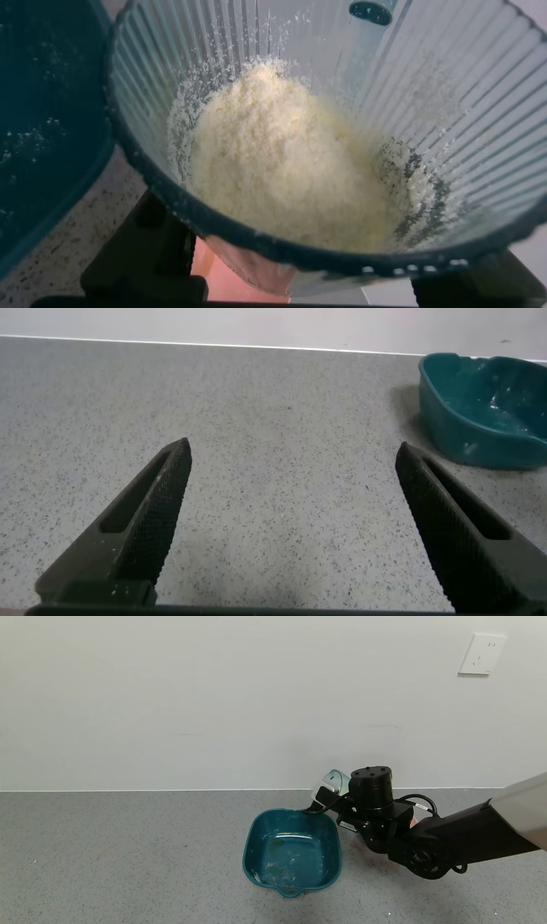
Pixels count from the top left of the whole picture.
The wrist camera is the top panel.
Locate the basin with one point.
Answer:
(42,128)

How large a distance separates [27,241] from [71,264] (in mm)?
82

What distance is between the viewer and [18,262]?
9.2 centimetres

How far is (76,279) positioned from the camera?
0.163m

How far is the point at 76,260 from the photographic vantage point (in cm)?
16.3

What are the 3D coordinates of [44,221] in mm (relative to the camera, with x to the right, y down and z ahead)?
(-81, 23, 99)

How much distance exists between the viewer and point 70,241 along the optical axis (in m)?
0.161

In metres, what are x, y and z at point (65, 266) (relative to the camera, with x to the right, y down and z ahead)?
(-0.119, 0.062, 0.158)

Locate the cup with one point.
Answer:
(444, 102)

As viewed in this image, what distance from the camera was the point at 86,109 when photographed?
0.127 metres

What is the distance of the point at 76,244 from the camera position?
0.163m

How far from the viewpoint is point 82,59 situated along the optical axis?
126 mm

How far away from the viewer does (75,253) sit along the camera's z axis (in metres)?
0.163
